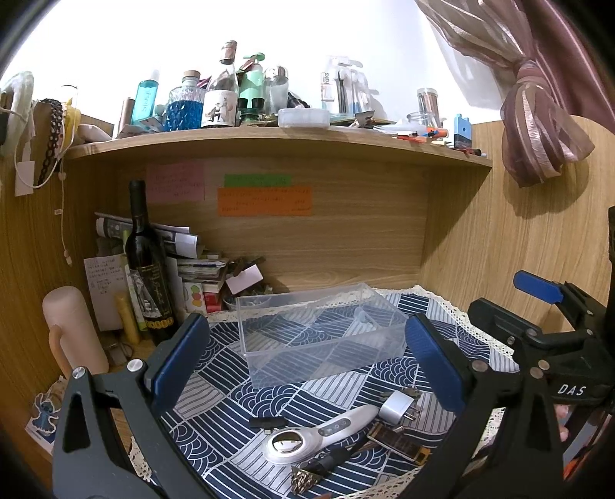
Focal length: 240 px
Question: Could you estimate how far the point at [447, 165] is from the camera in mm?
Answer: 413

Question: which is deeper the point at [252, 418] or the point at [148, 209]
Answer: point at [148, 209]

Question: Is it the point at [364, 176] or the point at [207, 165] that's closer to the camera?
Answer: point at [207, 165]

Question: Estimate the real-world distance between the point at [252, 418] and the point at [207, 165]. Give it in mm.
Answer: 463

Question: If you stretched a string from the point at [342, 283] straight to the point at [414, 184], how long would it be in mm?
Answer: 312

